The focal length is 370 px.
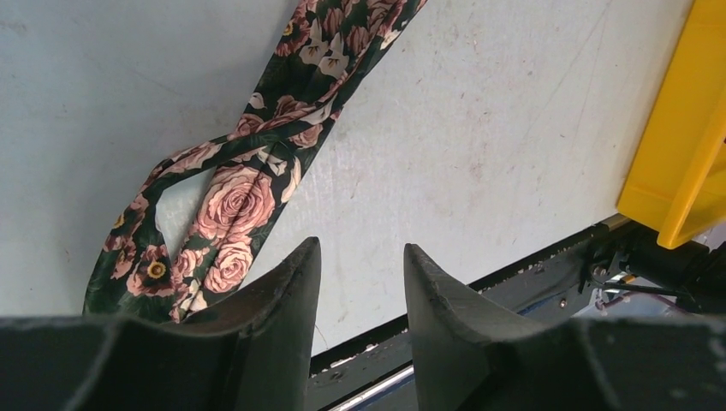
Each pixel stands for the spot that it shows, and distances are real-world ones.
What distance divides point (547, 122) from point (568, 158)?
5.5 cm

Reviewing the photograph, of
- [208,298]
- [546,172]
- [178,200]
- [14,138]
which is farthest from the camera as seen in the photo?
[546,172]

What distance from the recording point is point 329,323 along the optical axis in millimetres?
242

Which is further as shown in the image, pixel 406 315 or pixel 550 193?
pixel 550 193

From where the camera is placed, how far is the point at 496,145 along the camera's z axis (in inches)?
10.16

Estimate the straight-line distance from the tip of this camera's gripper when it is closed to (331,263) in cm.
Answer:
7.7

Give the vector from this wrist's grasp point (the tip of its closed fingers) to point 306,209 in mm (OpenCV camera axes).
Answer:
(-29, -16, 48)

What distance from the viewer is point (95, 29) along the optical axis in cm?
12.5

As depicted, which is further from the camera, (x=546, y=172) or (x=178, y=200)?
(x=546, y=172)

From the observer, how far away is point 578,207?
0.357m

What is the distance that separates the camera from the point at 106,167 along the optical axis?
0.468 feet

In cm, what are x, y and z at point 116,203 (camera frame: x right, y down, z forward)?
(-10.2, -0.1, 14.9)

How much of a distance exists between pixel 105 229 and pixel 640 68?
0.406 metres

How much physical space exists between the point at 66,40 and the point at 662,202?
18.01 inches

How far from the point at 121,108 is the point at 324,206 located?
10.2 centimetres

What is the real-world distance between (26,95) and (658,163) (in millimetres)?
462

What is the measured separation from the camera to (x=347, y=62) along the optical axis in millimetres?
165

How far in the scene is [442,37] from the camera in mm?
199

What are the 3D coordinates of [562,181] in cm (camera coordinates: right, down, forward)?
(17.4, -2.2, 32.3)

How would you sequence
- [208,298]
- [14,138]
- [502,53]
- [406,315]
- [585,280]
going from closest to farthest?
[14,138] < [208,298] < [502,53] < [406,315] < [585,280]

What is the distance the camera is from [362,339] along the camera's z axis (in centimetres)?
26.7

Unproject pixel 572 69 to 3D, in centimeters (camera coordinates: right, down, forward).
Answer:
(15.2, -10.0, 26.8)

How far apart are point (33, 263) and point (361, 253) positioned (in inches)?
6.13

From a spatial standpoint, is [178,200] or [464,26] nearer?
[178,200]

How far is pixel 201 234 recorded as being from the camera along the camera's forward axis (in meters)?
0.168

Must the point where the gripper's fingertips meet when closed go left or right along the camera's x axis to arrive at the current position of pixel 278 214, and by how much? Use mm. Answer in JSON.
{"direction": "left", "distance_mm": 41}

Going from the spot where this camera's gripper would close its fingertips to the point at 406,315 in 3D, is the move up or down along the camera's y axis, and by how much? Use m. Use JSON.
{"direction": "down", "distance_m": 0.067}
